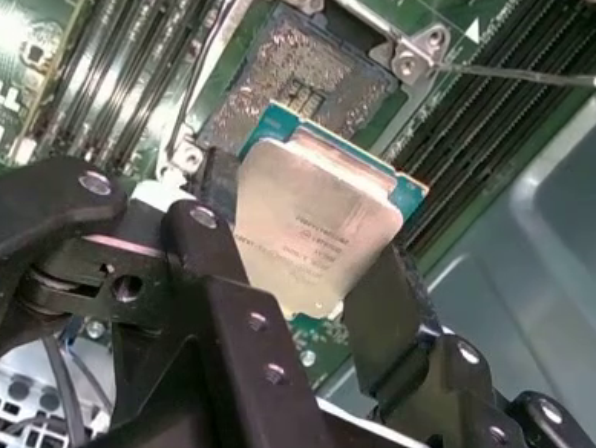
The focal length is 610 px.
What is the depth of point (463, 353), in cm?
12.0
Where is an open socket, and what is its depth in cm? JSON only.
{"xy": [290, 60], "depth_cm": 21.2}
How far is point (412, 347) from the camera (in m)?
0.126
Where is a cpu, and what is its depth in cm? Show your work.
Position in the image: (319, 214)
Edge pixels: (238, 181), (372, 258)
Size in pixels = √((372 − 238)² + (258 − 181)²) = 155 px
Physical size ≈ 3.9 cm
Distance from the camera = focal length × physical size ÷ size in pixels = 610 × 3.9 ÷ 155 = 15.3 cm
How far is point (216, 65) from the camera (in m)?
0.213
